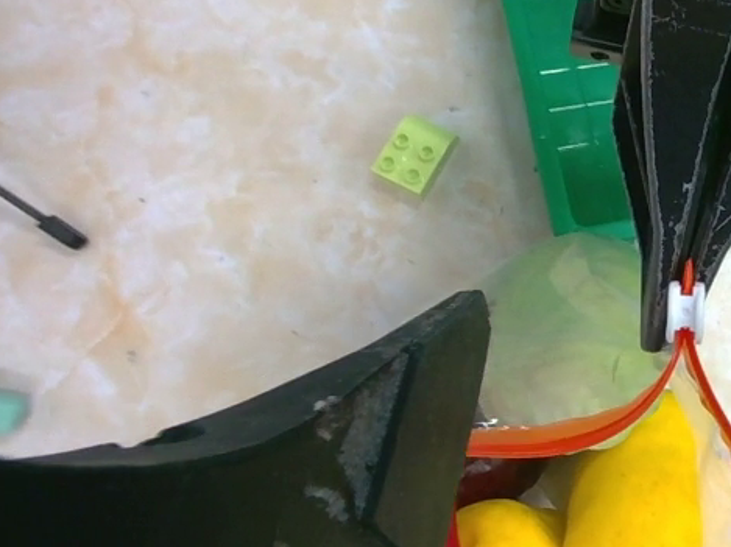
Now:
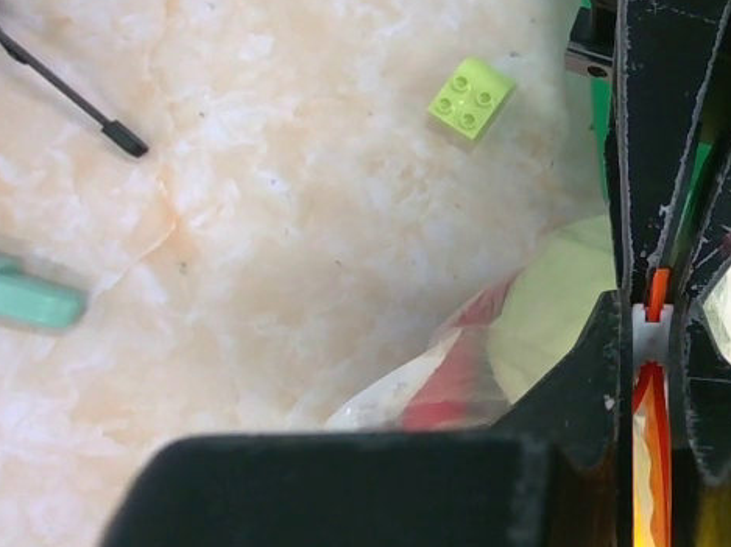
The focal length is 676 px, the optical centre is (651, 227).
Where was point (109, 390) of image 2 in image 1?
hidden
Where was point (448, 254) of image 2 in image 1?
[405, 311]
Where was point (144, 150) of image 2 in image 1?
[83, 241]
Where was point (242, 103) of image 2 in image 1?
[183, 185]
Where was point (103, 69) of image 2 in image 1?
[37, 166]
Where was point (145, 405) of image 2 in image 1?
hidden
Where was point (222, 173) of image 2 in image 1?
[167, 256]
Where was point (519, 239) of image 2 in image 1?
[476, 287]
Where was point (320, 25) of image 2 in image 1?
[257, 101]
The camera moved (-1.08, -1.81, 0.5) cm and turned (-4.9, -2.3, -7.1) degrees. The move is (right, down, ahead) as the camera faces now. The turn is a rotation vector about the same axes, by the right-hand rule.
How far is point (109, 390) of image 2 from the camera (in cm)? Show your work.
Match in image 1: hidden, so can't triangulate
Estimated depth ≈ 35.3 cm
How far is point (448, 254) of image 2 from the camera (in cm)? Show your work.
Match in image 1: (405, 311)
Lens distortion: small
With the camera's turn undone = (405, 311) rotated by (4.9, 2.3, 7.1) degrees = (432, 223)
Shift in y = 223 − 254 = -31 px
Pixels from centre = 223 − 227 = -4 px
Depth = (focal length × move down − pixels from centre × move ahead) / shift = (676 × (-1.81) − (-4) × 0.5) / (-31) = (-1223.56 − (-2)) / (-31) = -1221.56 / (-31) = 39.4 cm
